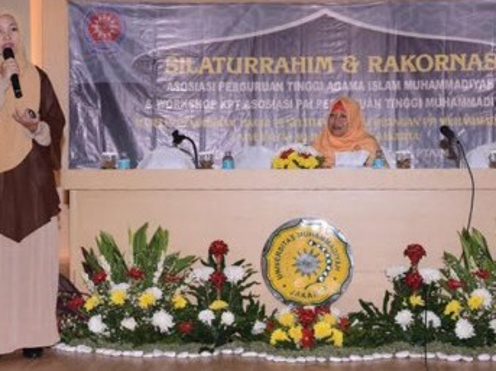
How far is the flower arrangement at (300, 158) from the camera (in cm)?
509.0
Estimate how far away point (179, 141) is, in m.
5.387
